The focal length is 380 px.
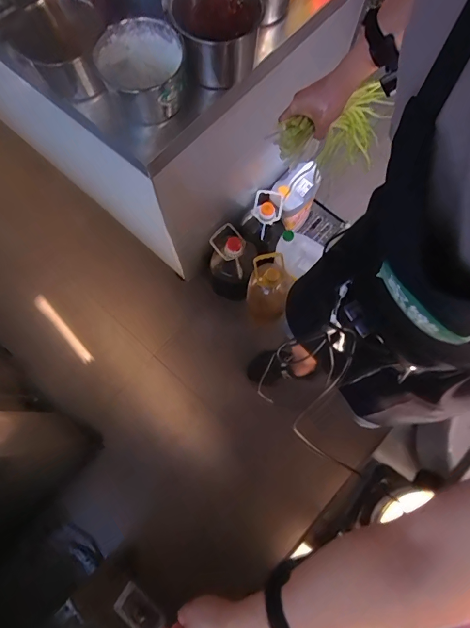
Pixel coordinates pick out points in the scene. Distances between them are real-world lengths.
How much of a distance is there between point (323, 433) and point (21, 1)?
135.6cm

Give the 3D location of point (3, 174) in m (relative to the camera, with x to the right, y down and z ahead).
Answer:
(-1.005, -0.605, 1.630)

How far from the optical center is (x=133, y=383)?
4.762 ft

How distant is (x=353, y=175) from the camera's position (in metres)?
1.574

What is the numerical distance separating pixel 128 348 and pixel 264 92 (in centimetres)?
101.5

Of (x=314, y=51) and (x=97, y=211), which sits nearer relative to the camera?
(x=314, y=51)

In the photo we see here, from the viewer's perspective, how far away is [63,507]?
4.323ft

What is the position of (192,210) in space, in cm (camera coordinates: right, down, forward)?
(-13.6, -33.2, 120.3)

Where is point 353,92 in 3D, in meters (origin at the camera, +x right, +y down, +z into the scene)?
(0.189, -0.352, 0.599)

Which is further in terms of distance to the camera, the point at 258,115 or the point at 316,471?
the point at 316,471

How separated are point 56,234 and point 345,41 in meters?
1.233

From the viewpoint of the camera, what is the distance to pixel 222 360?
1499 mm

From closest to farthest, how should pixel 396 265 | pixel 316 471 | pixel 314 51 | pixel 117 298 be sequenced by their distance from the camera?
pixel 396 265
pixel 314 51
pixel 316 471
pixel 117 298

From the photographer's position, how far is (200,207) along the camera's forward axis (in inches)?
48.01

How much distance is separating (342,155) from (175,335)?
99.5 cm

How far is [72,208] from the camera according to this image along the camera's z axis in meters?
1.536

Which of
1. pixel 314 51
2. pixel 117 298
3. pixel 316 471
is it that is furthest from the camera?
pixel 117 298

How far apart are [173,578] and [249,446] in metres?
0.513

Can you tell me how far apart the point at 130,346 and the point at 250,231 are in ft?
2.115

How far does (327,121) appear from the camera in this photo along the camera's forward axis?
63.6 centimetres

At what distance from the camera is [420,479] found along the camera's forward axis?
1.000 m

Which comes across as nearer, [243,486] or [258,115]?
[258,115]

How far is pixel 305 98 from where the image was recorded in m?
0.628
